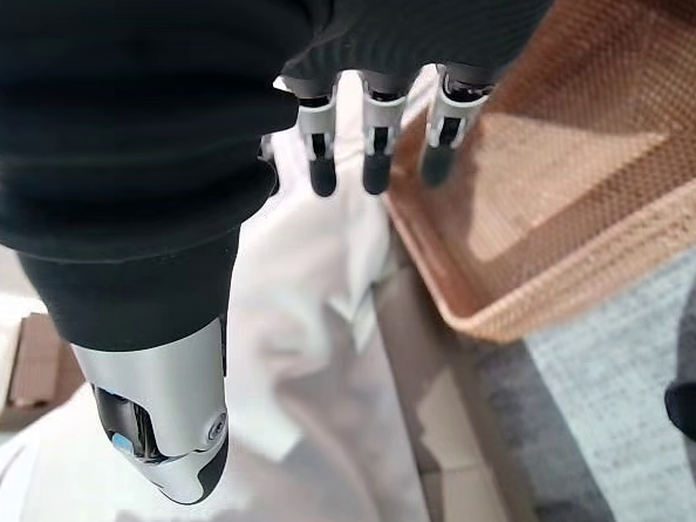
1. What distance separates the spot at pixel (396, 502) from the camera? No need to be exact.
14 in.
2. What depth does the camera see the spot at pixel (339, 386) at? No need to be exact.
16 in.
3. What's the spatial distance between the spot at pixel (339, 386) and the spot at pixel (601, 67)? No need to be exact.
19 in.
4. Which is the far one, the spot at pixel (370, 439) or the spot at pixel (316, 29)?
The spot at pixel (370, 439).
